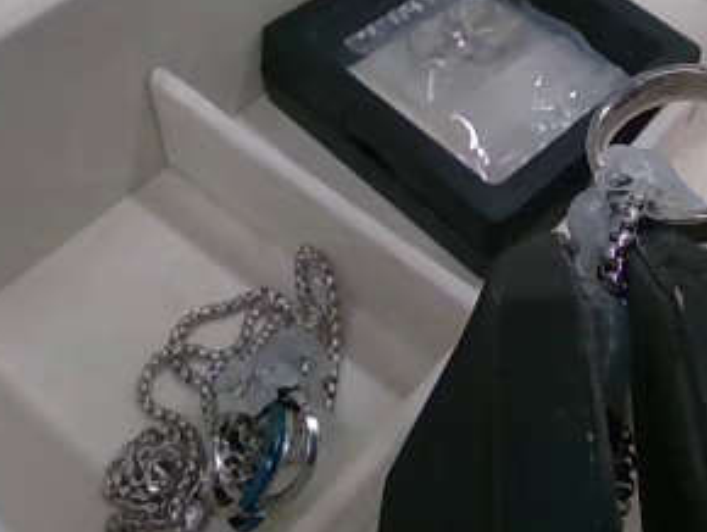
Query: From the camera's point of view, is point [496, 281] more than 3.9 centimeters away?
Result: Yep.
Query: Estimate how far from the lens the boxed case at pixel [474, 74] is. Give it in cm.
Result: I'd say 21.3 centimeters.
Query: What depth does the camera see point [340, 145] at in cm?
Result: Close to 19.8 centimeters.
